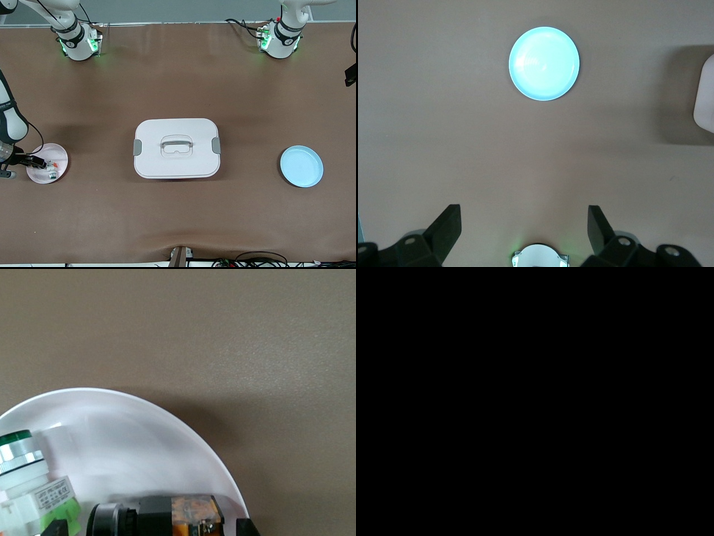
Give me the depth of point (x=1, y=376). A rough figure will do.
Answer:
~0.19 m
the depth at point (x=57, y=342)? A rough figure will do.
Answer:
~0.18 m
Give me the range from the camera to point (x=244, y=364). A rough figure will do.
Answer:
~0.16 m
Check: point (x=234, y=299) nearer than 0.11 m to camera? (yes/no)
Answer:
no
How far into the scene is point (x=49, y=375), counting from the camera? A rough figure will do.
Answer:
~0.18 m
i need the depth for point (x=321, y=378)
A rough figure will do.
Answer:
~0.16 m
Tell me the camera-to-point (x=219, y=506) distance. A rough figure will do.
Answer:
~0.16 m
